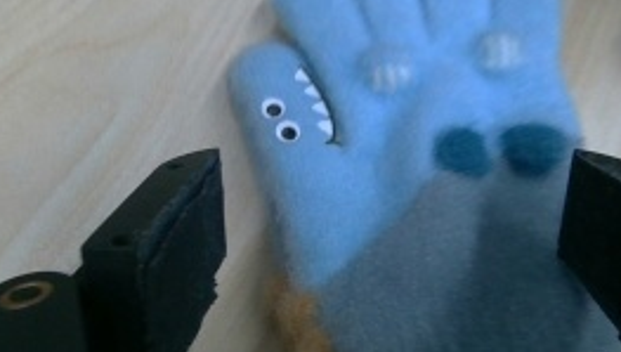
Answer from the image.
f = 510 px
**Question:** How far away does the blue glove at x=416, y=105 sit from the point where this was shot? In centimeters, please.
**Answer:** 12.7

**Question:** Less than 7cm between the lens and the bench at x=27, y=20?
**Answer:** no

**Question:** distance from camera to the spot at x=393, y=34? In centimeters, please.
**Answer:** 13.5

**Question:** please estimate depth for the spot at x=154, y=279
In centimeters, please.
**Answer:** 6.9

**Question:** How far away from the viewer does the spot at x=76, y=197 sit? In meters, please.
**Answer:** 0.128

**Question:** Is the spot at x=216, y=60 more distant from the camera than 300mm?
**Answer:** no

